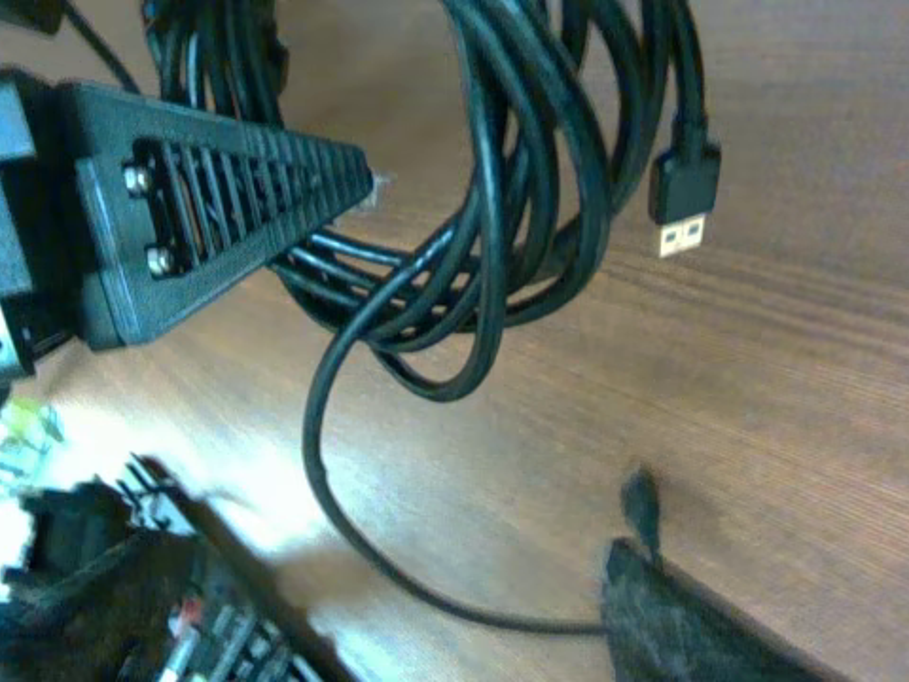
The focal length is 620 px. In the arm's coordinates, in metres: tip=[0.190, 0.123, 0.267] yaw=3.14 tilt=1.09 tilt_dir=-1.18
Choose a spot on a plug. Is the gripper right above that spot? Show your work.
Plug: pixel (686, 169)
Where the gripper would land: (745, 655)
Offset right in the image ≈ 0.052 m, after correcting for the viewing angle (in raw pixels, the point is left of the landing spot)
Offset up in the image ≈ 0.097 m
Image right, in the arm's axes = (cos(yaw), sin(yaw)) = (cos(3.14), sin(3.14)) = (-1.000, 0.002)
Image up, in the arm's axes = (-sin(yaw), cos(yaw)) = (-0.002, -1.000)
Move = offset right × image right + offset up × image up = 0.052 × (-1.000, 0.002) + 0.097 × (-0.002, -1.000) = (-0.052, -0.097) m
New position = tip + move = (0.190, 0.123) + (-0.052, -0.097) = (0.138, 0.026) m
Distance to move = √((-0.052)² + (-0.097)²) = 0.110 m
Lined up (within 0.02 m)? 0.110 ≥ 0.02, so no
